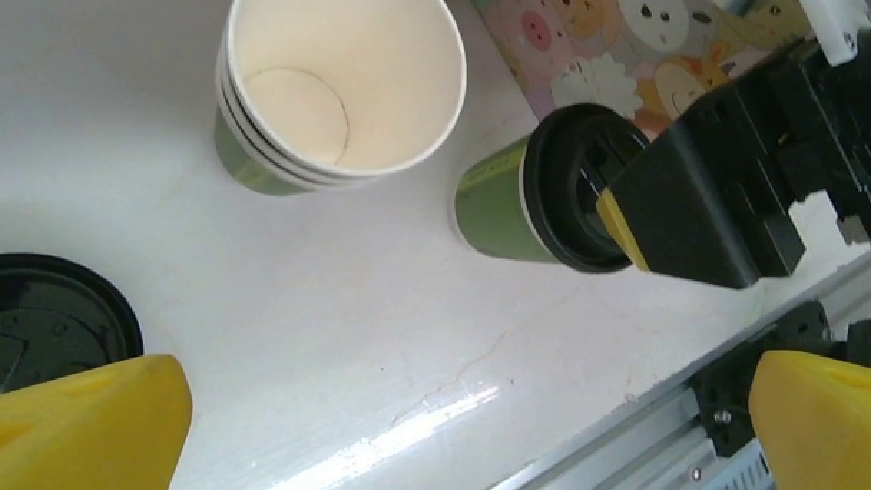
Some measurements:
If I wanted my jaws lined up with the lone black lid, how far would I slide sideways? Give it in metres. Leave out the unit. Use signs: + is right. -0.167
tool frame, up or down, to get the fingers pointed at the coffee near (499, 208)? down
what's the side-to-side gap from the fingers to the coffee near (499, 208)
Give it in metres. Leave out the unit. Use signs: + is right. +0.018
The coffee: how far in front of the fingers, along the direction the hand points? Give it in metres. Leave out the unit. 0.196
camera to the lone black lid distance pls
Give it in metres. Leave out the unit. 0.229
